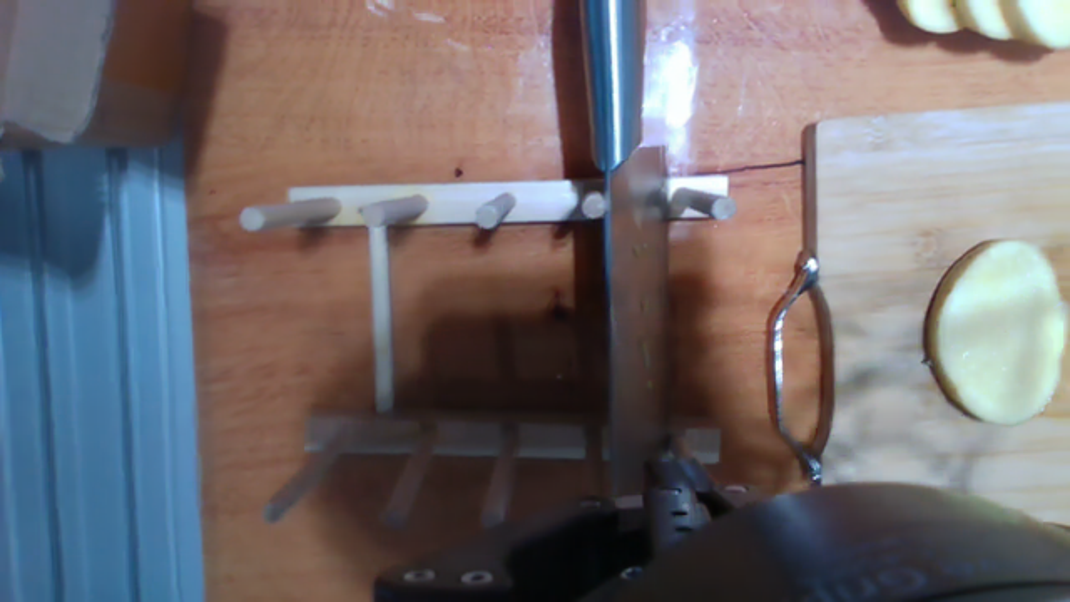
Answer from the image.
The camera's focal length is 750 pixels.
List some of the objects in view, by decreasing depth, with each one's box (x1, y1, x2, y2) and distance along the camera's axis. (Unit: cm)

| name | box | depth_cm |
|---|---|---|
| wooden cutting board | [808, 104, 1070, 523] | 35.8 |
| potato slice | [925, 241, 1067, 425] | 35.1 |
| cardboard box | [0, 0, 192, 147] | 31.3 |

